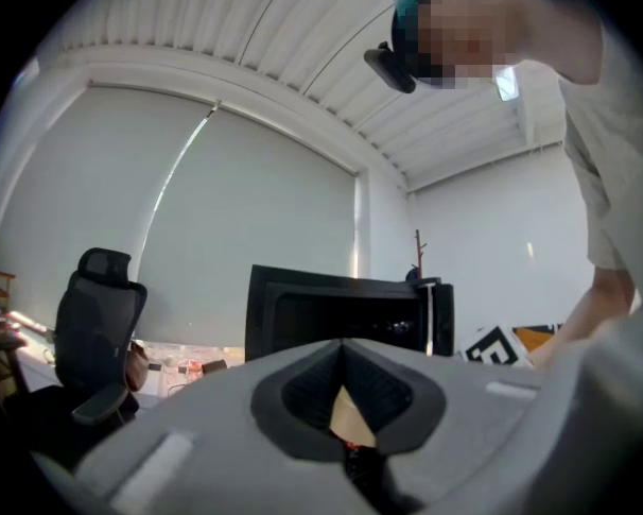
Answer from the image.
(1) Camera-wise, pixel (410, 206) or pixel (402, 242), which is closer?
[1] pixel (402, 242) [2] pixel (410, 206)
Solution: [1]
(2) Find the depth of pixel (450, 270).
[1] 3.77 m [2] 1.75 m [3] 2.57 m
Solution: [2]
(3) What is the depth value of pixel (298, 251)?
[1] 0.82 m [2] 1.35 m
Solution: [2]
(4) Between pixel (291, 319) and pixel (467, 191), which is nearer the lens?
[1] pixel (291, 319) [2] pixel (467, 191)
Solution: [1]
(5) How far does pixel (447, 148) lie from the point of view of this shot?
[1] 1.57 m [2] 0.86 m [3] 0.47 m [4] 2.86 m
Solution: [1]
